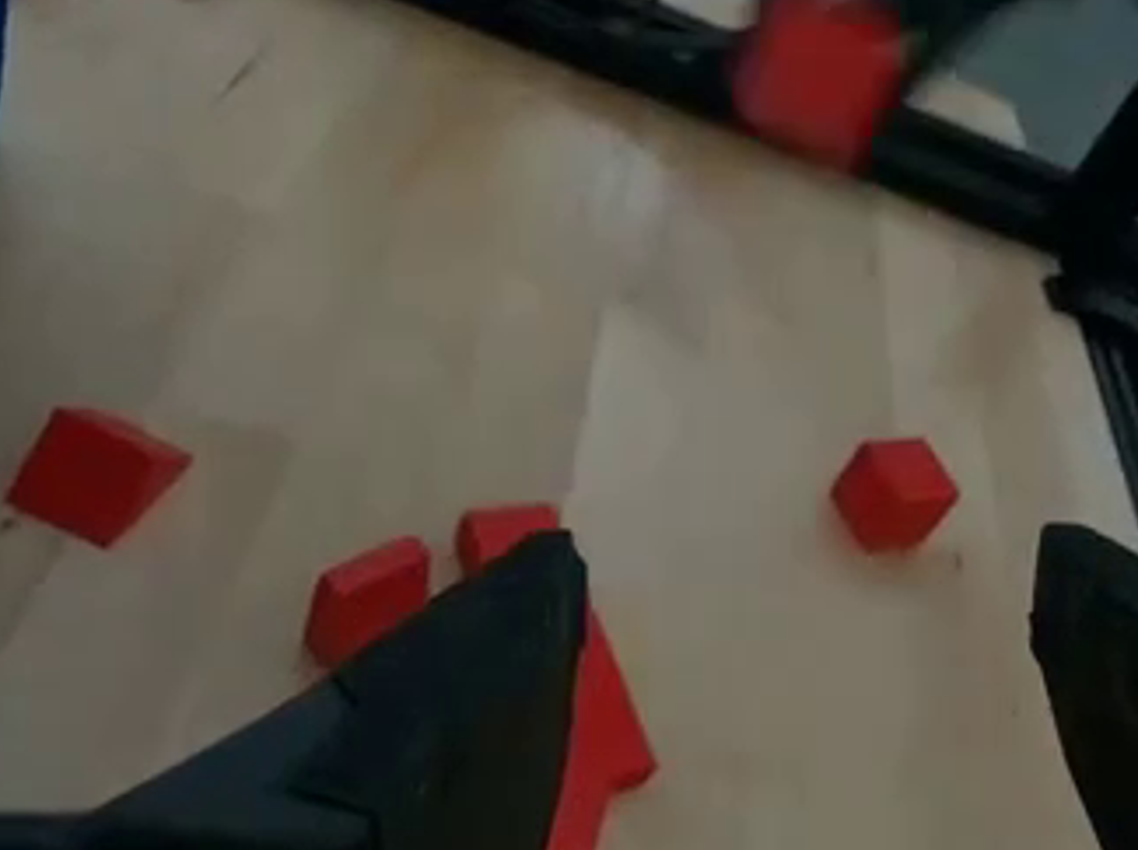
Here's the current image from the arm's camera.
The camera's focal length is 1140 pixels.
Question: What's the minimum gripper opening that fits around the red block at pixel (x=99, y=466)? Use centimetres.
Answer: approx. 3.4 centimetres

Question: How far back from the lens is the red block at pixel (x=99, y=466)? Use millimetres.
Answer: approx. 305 millimetres

